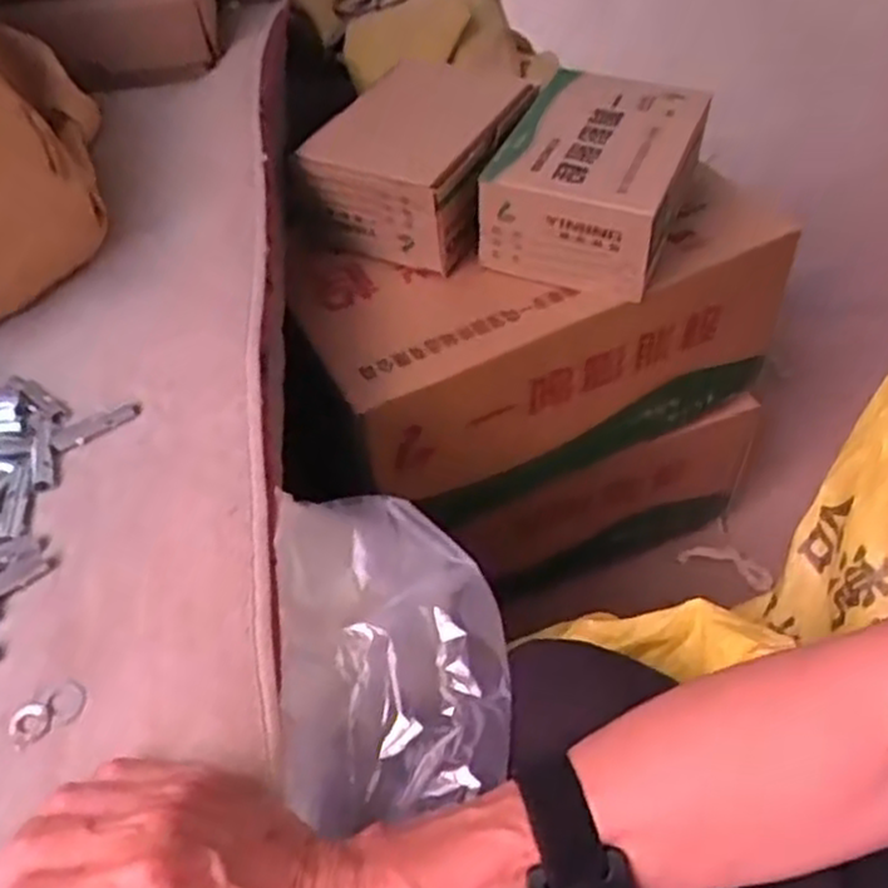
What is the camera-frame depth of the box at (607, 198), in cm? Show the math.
Edge pixels: (609, 76), (563, 286)
Actual size across the line of sight ≈ 16.9 cm
Size in the image = sqrt((609 - 563)^2 + (286 - 76)^2) = 215 px
Focal length ≈ 870 px
Distance from the camera = focal length * actual size / size in the image = 870 * 16.9 / 215 = 68.4 cm
